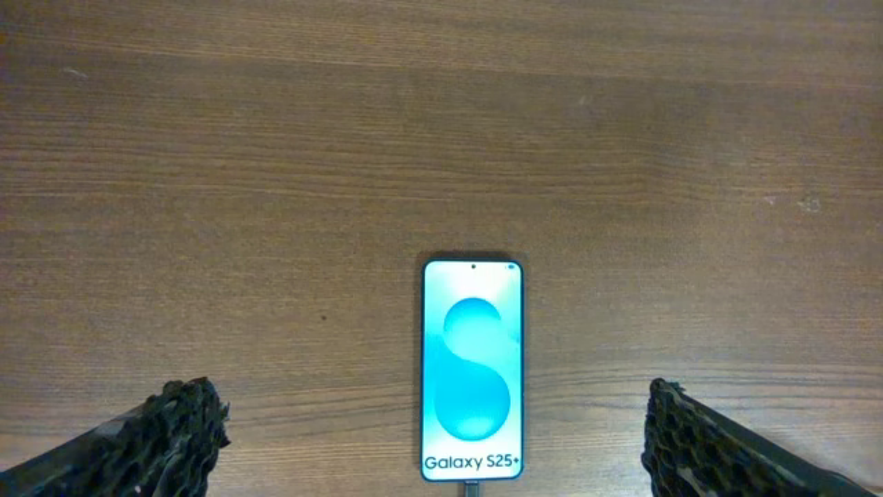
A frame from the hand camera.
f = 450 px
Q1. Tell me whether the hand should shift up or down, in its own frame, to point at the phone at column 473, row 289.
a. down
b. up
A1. a

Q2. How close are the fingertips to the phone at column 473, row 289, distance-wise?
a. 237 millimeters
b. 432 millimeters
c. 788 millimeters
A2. a

